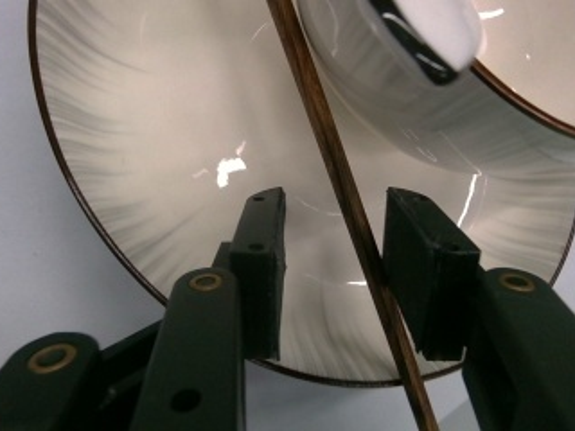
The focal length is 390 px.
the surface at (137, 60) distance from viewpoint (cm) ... 12
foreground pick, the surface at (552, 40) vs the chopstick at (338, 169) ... chopstick at (338, 169)
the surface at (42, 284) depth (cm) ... 11
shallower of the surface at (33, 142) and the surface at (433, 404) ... surface at (33, 142)
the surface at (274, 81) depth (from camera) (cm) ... 13
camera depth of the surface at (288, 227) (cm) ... 12
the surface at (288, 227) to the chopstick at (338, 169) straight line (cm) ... 4
